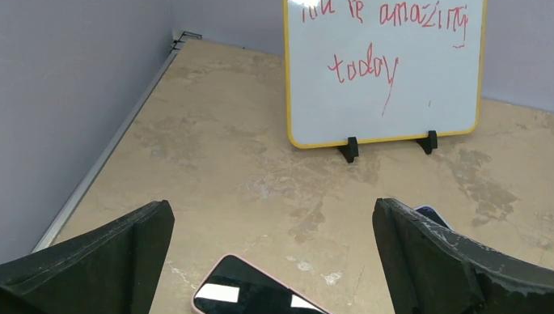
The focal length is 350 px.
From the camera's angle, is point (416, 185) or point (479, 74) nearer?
point (416, 185)

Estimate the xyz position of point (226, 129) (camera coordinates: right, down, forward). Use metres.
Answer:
(-0.080, -0.043, 0.555)

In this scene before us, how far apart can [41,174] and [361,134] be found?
42.9 cm

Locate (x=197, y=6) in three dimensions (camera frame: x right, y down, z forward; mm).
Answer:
(-159, -304, 696)

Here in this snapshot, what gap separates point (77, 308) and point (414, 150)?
57.0 centimetres

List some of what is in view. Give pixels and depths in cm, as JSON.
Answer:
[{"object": "pink-cased phone", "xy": [264, 306], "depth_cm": 37.3}]

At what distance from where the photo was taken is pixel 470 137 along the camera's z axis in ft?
2.037

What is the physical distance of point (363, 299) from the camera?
15.86 inches

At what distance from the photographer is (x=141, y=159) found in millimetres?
497

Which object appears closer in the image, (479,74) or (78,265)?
(78,265)

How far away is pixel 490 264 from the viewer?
0.076m

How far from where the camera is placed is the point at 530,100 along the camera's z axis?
730 mm

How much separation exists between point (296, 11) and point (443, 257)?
45.1 cm

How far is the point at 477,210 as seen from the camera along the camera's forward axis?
0.510m

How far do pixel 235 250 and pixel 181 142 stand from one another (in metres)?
0.192

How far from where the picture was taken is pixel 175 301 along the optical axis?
37.8cm

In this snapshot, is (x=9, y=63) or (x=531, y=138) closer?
(x=9, y=63)

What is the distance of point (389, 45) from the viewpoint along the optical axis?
1.705 ft
